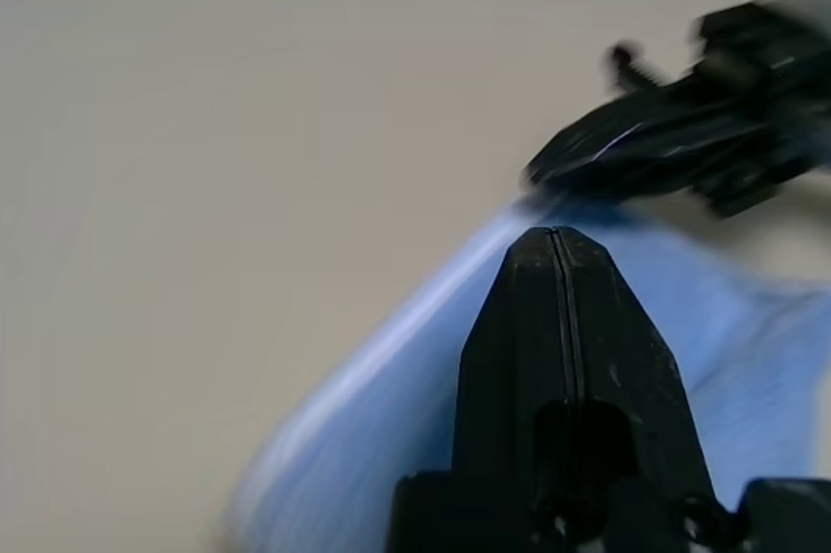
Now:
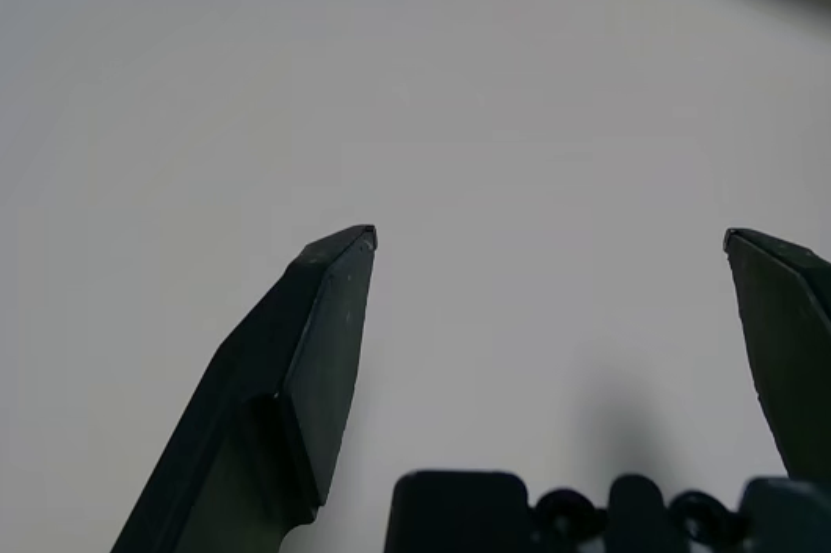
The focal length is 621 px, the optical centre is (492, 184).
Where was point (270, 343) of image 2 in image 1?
on the gripper
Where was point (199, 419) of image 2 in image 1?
on the gripper
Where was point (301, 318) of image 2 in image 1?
on the gripper
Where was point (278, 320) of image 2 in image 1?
on the gripper
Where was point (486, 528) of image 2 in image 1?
on the gripper
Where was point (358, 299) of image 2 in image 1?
on the gripper
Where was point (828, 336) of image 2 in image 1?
on the gripper
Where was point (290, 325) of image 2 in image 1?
on the gripper
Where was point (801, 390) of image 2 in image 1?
on the gripper
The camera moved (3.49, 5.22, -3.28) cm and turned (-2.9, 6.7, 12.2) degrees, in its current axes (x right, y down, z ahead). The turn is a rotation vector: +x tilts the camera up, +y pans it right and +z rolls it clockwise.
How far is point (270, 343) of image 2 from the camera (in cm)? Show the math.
In image 1: it moves with the camera, so can't triangulate
Depth by eye ≈ 8.1 cm
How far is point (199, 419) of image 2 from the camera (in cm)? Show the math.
In image 1: it moves with the camera, so can't triangulate
Depth by eye ≈ 7.1 cm
